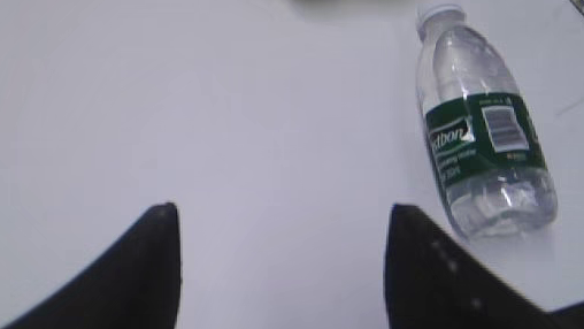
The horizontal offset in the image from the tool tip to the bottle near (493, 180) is thirteen centimetres to the right.
